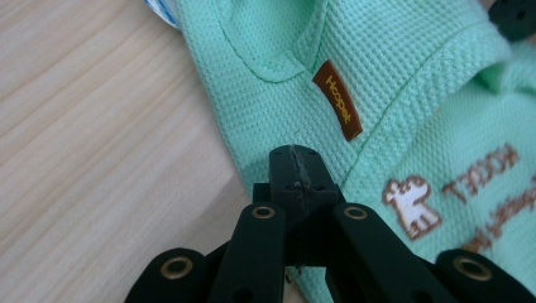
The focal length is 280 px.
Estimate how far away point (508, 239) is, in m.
0.111
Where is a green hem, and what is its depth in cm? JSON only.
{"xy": [425, 82], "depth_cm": 10.5}
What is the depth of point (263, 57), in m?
0.127
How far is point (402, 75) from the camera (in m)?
0.107
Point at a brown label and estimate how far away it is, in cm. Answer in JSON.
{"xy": [338, 100], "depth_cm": 11.8}
